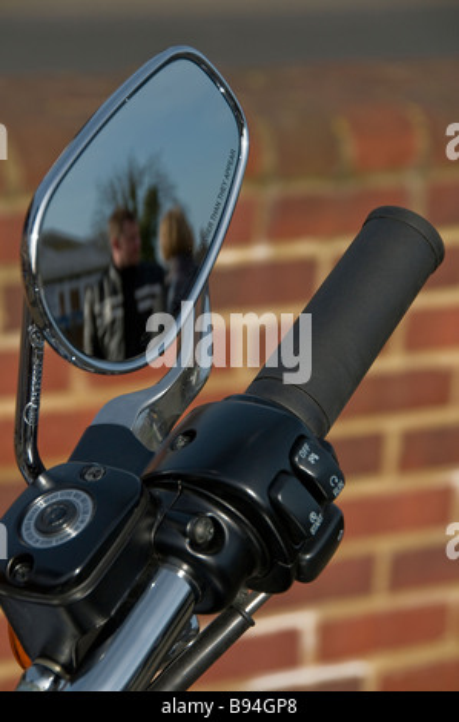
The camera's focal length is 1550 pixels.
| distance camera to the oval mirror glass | 25 inches |
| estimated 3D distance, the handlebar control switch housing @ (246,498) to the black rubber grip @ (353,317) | 5 inches |
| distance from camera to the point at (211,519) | 24 inches |
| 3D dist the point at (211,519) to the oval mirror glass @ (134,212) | 5 inches |
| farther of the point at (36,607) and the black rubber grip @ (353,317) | the black rubber grip @ (353,317) |
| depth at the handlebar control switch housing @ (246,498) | 24 inches |
